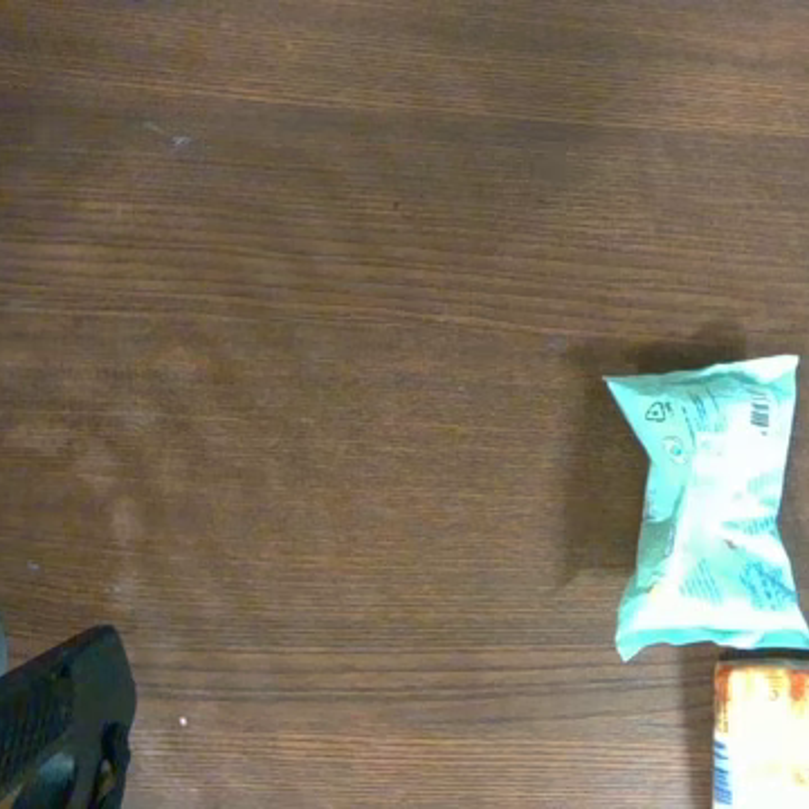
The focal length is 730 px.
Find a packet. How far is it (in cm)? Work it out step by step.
Position in the image: (711, 416)
Edges: (697, 371), (716, 642)
Span in pixels = sqrt((716 - 697)^2 + (642 - 371)^2) = 272 px
True span ≈ 11.0 cm
Distance from the camera = focal length * true span / span in pixels = 730 * 11.0 / 272 = 29.5 cm
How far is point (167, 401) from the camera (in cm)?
32.0
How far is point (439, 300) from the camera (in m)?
0.335
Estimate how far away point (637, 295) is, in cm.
34.1
